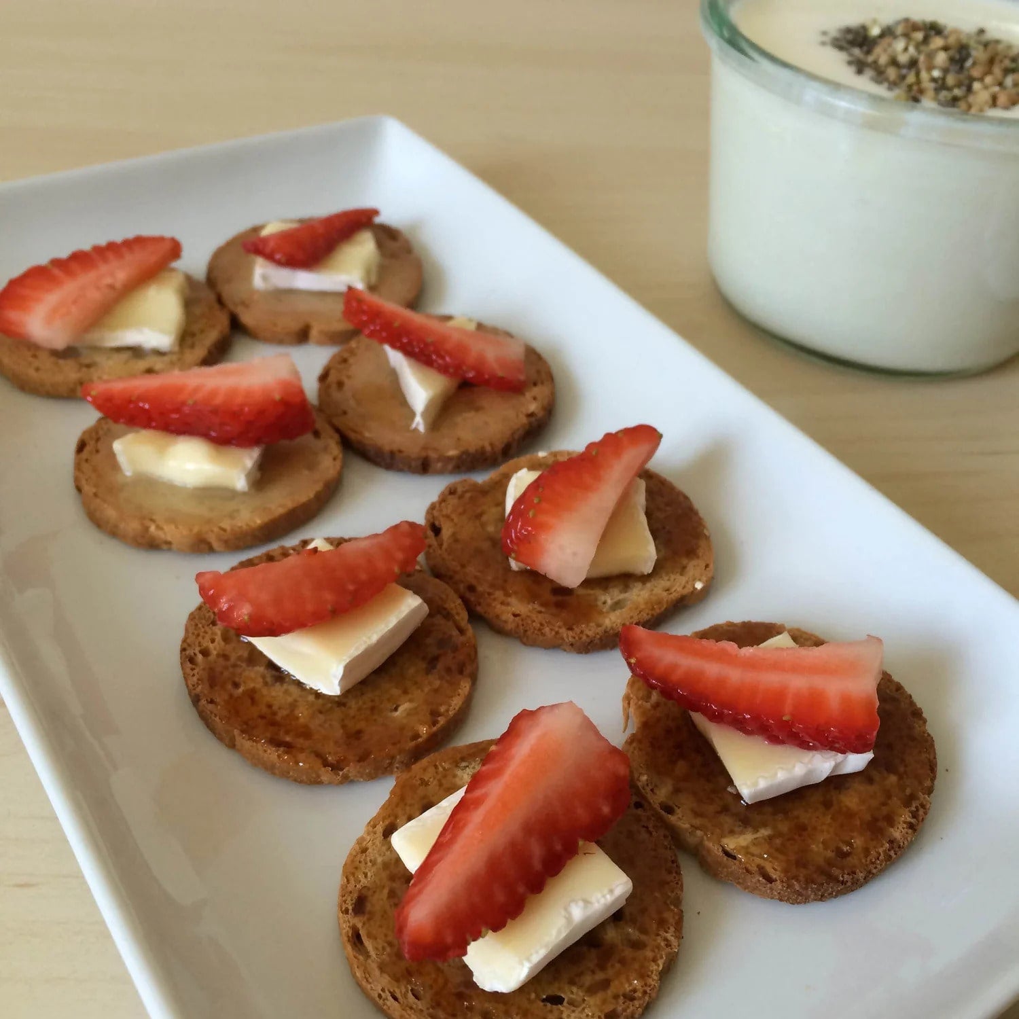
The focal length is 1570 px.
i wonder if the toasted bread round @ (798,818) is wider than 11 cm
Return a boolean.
false
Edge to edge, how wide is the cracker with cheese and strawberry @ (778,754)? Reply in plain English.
Close to 5.3 cm.
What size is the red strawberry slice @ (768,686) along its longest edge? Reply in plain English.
Roughly 3.9 cm at its longest.
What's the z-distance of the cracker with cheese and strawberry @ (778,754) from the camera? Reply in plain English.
That's 23.8 cm.
